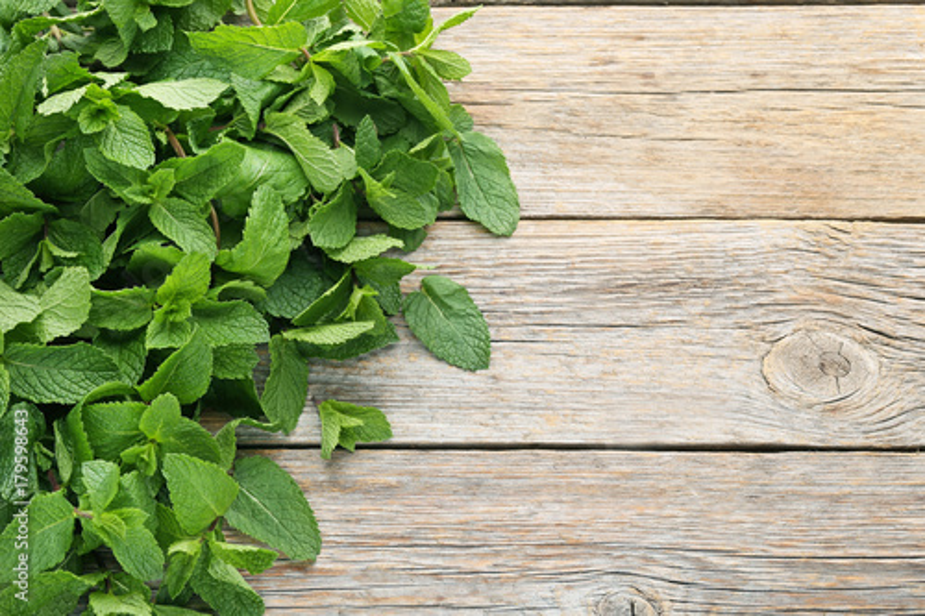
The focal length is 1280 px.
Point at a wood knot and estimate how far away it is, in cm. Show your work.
Position in the image: (820, 367)
Endpoints: (763, 369), (879, 365)
Apparent span = sqrt((879 - 763)^2 + (369 - 365)^2) = 116 px
Actual span: about 5.3 cm
Depth = focal length * actual span / apparent span = 1280 * 5.3 / 116 = 58.5 cm
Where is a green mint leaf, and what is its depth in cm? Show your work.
Position in the image: (252, 47)
Endpoints: (195, 47), (308, 43)
Apparent span = sqrt((308 - 195)^2 + (47 - 43)^2) = 113 px
Actual span: about 4.8 cm
Depth = focal length * actual span / apparent span = 1280 * 4.8 / 113 = 54.4 cm
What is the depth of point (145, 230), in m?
0.54
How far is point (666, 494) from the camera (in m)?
0.56
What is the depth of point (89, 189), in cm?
53.7
